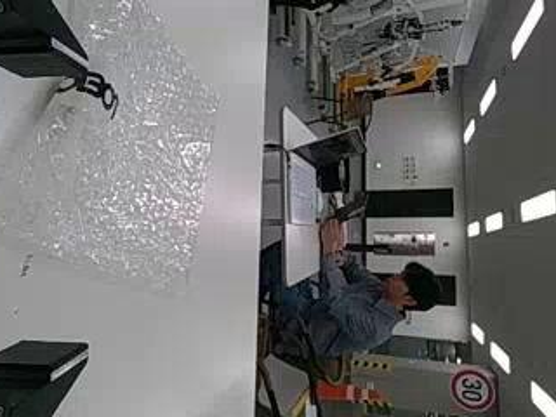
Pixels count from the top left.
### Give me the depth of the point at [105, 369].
Roughly 31.8cm.

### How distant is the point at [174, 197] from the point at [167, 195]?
Just about 1.2cm.

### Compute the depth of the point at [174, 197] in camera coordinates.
38.3cm from the camera.

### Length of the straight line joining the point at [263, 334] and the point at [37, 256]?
About 159.3cm apart.

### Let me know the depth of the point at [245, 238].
I'd estimate 62.5cm.

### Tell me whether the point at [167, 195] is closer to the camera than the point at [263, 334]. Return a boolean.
true

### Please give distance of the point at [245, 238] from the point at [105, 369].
About 33.3cm, straight-line.

